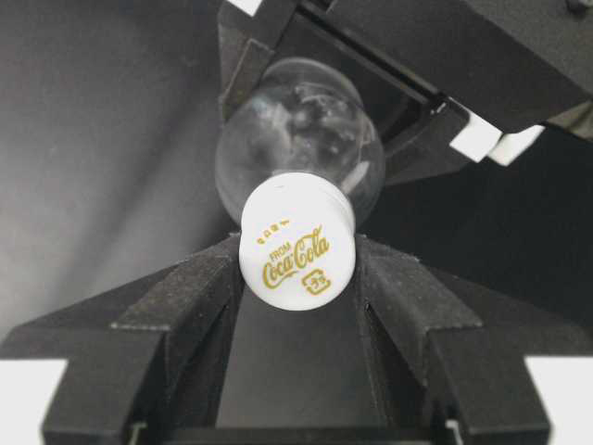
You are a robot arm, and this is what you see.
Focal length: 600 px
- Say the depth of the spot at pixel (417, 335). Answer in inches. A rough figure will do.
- 4 inches
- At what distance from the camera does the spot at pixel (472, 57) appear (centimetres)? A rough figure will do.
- 13 centimetres
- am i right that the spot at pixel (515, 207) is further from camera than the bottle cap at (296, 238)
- yes
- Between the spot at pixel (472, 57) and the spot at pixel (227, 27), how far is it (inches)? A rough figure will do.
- 5 inches
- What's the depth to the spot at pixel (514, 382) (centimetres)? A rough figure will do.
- 8 centimetres
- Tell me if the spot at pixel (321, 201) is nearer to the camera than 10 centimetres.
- no
